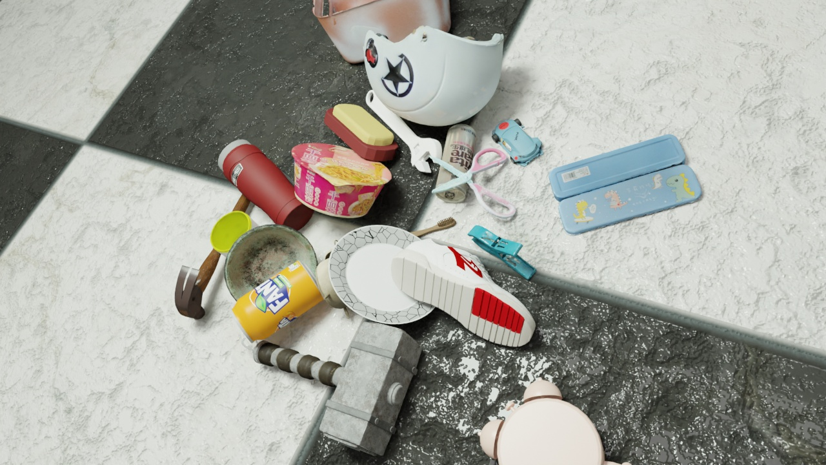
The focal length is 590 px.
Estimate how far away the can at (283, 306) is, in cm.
98.0
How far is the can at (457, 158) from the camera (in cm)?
103.8
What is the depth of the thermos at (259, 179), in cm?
113.3
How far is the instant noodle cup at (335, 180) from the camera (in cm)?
104.7
